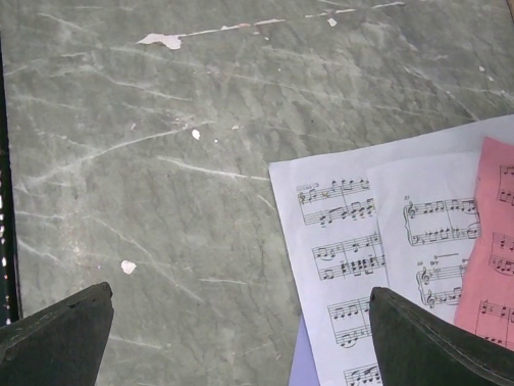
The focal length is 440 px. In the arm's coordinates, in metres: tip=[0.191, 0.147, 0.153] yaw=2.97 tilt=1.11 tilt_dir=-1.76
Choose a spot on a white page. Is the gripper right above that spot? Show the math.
White page: pixel (335, 281)
Spot straight below the gripper: (240, 323)
Gap right in the picture ≈ 0.063 m
Gap up in the picture ≈ 0.027 m
Picture right, in the arm's axes = (cos(yaw), sin(yaw)) = (cos(2.97), sin(2.97)) = (-0.985, 0.171)
Picture up, in the arm's axes = (-sin(yaw), cos(yaw)) = (-0.171, -0.985)
Move = gap right × picture right + gap up × picture up = 0.063 × (-0.985, 0.171) + 0.027 × (-0.171, -0.985) = (-0.067, -0.016) m
Goal = tip + move = (0.191, 0.147) + (-0.067, -0.016) = (0.124, 0.131) m
Length of the move = √((-0.067)² + (-0.016)²) = 0.069 m
Lined up (within 0.02 m)? 0.069 ≥ 0.02, so no
